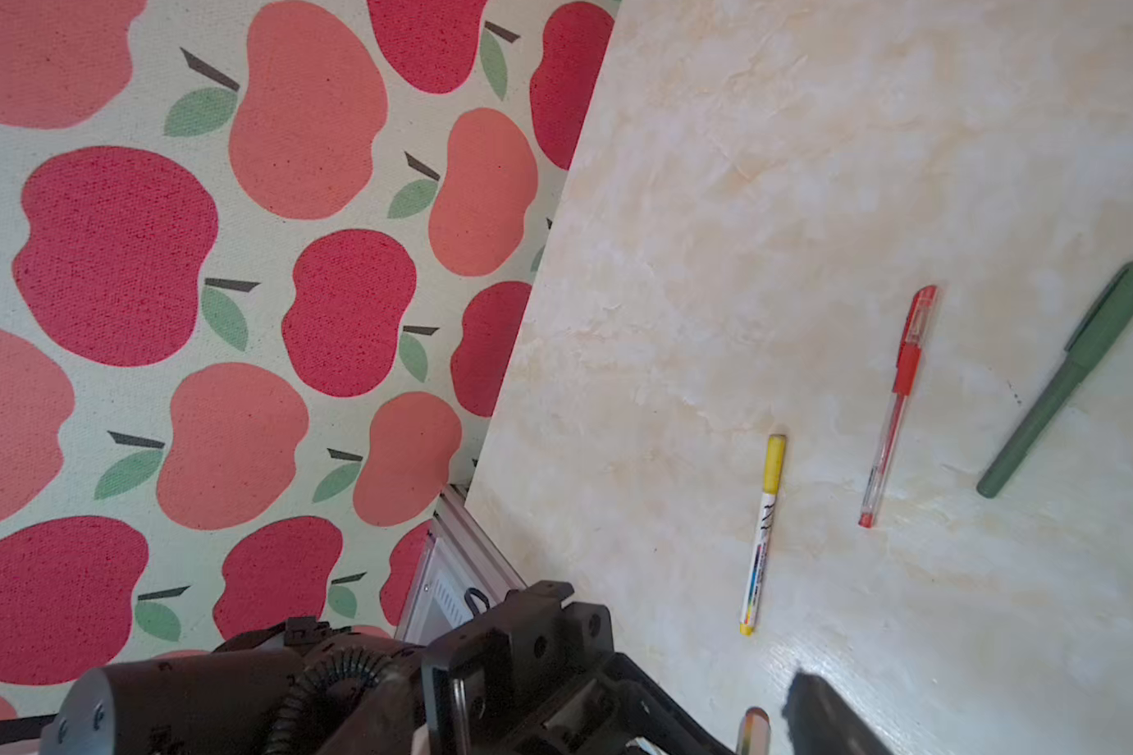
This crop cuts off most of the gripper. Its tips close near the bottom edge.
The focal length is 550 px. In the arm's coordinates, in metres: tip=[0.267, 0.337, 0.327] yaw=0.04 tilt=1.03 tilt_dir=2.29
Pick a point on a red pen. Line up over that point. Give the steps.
Red pen: pixel (911, 348)
Going straight down, the gripper lands at: (1011, 608)
Gap right in the image ≈ -0.029 m
Gap up in the image ≈ 0.148 m
Image right, in the arm's axes = (cos(yaw), sin(yaw)) = (cos(0.04), sin(0.04)) = (0.999, 0.040)
Image up, in the arm's axes = (-sin(yaw), cos(yaw)) = (-0.040, 0.999)
Move = gap right × image right + gap up × image up = -0.029 × (0.999, 0.040) + 0.148 × (-0.040, 0.999) = (-0.035, 0.147) m
Goal = tip + move = (0.267, 0.337) + (-0.035, 0.147) = (0.232, 0.484) m
Length of the move = √((-0.035)² + 0.147²) = 0.151 m
Lined up to begin with (within 0.02 m)? 0.151 ≥ 0.02, so no
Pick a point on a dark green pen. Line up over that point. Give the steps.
Dark green pen: pixel (1112, 310)
Going straight down, the gripper lands at: (1011, 608)
Gap right in the image ≈ 0.068 m
Gap up in the image ≈ 0.141 m
Image right, in the arm's axes = (cos(yaw), sin(yaw)) = (cos(0.04), sin(0.04)) = (0.999, 0.040)
Image up, in the arm's axes = (-sin(yaw), cos(yaw)) = (-0.040, 0.999)
Move = gap right × image right + gap up × image up = 0.068 × (0.999, 0.040) + 0.141 × (-0.040, 0.999) = (0.062, 0.144) m
Goal = tip + move = (0.267, 0.337) + (0.062, 0.144) = (0.329, 0.481) m
Length of the move = √(0.062² + 0.144²) = 0.157 m
Lined up to begin with (within 0.02 m)? 0.157 ≥ 0.02, so no
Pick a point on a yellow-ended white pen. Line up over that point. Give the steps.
Yellow-ended white pen: pixel (779, 441)
Going straight down, the gripper lands at: (1011, 608)
Gap right in the image ≈ -0.124 m
Gap up in the image ≈ 0.104 m
Image right, in the arm's axes = (cos(yaw), sin(yaw)) = (cos(0.04), sin(0.04)) = (0.999, 0.040)
Image up, in the arm's axes = (-sin(yaw), cos(yaw)) = (-0.040, 0.999)
Move = gap right × image right + gap up × image up = -0.124 × (0.999, 0.040) + 0.104 × (-0.040, 0.999) = (-0.128, 0.099) m
Goal = tip + move = (0.267, 0.337) + (-0.128, 0.099) = (0.139, 0.436) m
Length of the move = √((-0.128)² + 0.099²) = 0.162 m
Lined up to begin with (within 0.02 m)? 0.162 ≥ 0.02, so no
